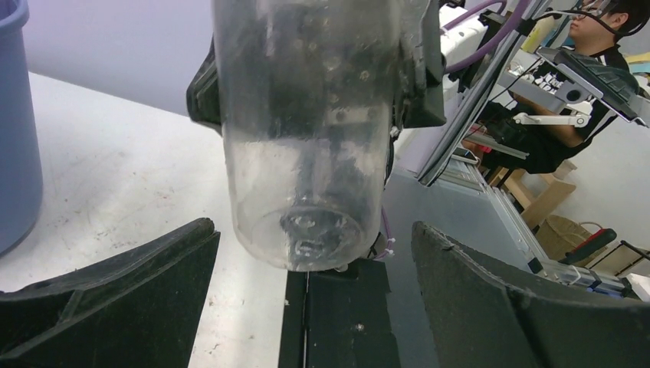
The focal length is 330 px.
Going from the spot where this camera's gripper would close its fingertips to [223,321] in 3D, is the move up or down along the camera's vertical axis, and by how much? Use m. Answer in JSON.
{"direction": "down", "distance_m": 0.154}

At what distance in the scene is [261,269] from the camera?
500 mm

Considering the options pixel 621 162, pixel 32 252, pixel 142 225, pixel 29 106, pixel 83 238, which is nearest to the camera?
pixel 29 106

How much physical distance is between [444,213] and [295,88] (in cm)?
75.6

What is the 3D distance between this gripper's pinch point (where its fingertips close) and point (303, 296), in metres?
0.369

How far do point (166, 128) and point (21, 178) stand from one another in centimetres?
34.3

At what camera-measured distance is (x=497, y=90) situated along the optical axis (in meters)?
0.716

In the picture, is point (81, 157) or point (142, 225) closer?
point (142, 225)

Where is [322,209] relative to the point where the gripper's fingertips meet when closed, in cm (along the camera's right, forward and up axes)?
(0.5, -2.6, 0.9)

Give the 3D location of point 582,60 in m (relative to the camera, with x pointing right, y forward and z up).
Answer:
(0.422, 0.534, 0.208)

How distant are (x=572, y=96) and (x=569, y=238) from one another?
1.749m

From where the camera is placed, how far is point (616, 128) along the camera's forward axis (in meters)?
2.191

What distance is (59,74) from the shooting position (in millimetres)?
727

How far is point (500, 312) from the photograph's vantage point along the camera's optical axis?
0.072 m

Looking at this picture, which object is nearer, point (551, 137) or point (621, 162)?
point (551, 137)

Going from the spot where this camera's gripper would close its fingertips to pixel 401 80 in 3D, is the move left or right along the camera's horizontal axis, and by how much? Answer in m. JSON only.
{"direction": "right", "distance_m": 0.032}

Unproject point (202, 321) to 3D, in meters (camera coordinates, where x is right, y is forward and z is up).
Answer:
(-0.151, 0.413, -0.167)

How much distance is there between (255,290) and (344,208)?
1.265 feet

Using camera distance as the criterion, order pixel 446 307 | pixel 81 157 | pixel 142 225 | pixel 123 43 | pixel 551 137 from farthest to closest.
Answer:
1. pixel 551 137
2. pixel 123 43
3. pixel 81 157
4. pixel 142 225
5. pixel 446 307

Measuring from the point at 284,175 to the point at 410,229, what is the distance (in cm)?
61.7

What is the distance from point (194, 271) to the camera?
12.3cm

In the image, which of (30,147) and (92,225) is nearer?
(30,147)

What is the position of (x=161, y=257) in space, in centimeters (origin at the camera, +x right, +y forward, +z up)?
(-4.9, 9.9, -2.1)

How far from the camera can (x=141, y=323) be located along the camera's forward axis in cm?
8.8

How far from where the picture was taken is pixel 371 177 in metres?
0.125

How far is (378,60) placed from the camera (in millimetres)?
109

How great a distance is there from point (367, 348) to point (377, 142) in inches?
16.21
